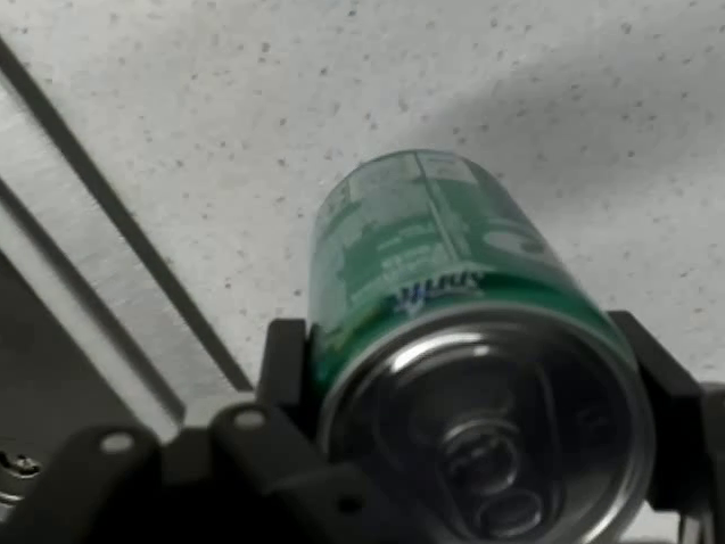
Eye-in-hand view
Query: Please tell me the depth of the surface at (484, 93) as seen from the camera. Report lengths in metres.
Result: ~0.298 metres
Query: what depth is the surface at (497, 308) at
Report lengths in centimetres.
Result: ~13.3 centimetres
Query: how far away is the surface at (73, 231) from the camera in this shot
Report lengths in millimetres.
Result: ~296 millimetres
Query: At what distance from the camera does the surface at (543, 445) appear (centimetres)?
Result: ~14.0 centimetres
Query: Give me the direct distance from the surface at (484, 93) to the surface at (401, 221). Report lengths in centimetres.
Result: ~15.0 centimetres
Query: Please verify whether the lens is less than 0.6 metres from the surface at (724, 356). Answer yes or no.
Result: Yes
